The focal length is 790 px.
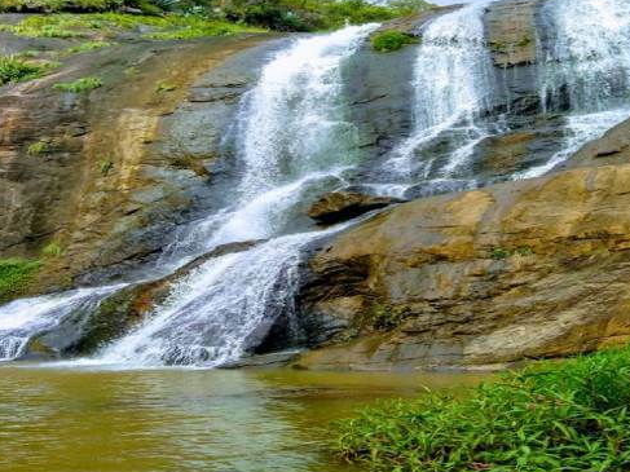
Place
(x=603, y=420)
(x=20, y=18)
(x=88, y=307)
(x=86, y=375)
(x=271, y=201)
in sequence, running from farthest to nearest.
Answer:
1. (x=20, y=18)
2. (x=271, y=201)
3. (x=88, y=307)
4. (x=86, y=375)
5. (x=603, y=420)

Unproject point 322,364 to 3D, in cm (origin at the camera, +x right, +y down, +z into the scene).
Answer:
(10, 159, 983)

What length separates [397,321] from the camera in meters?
10.3

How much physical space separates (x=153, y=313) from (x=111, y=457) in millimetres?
8107

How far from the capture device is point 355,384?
7.85 meters

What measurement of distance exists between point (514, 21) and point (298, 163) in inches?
308

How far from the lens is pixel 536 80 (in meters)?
19.2

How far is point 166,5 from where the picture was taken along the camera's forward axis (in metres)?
36.0

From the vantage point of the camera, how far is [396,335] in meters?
10.1

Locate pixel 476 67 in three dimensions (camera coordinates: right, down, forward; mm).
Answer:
(4240, -4409, 20345)

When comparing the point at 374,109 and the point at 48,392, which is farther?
the point at 374,109

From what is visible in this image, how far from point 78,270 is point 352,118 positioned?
7.55 metres

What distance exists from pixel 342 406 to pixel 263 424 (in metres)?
0.92

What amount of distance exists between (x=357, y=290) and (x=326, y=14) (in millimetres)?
33621

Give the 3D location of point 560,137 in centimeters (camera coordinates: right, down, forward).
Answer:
(526, -210, 1655)

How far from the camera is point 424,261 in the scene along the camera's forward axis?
35.3 ft

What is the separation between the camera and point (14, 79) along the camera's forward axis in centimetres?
2390

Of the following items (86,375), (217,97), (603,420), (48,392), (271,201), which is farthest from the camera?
(217,97)

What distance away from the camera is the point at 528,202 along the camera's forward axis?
10686mm

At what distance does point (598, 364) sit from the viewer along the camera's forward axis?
442 cm

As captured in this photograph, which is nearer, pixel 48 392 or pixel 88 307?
pixel 48 392

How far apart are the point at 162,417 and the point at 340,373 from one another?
11.8 feet

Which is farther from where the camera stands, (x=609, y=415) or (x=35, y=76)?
(x=35, y=76)
